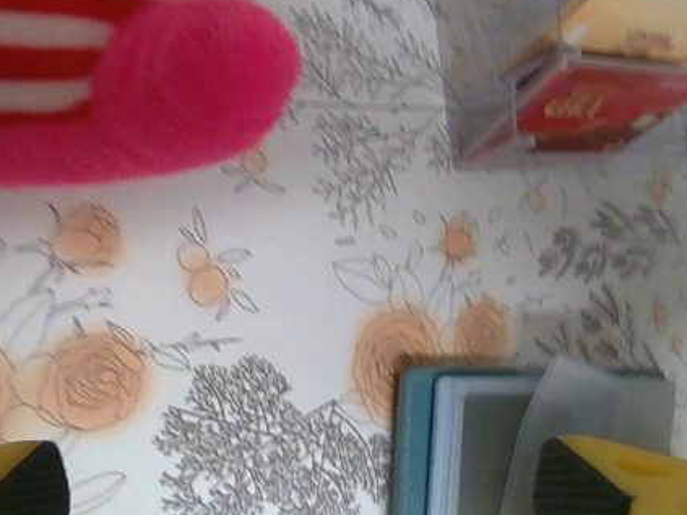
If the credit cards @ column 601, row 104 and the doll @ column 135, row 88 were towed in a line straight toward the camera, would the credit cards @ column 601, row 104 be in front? no
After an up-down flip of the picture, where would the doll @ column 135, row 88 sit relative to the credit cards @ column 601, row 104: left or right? left
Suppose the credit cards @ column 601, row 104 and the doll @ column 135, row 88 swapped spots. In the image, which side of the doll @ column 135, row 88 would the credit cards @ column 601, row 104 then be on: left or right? left
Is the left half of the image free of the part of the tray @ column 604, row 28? yes
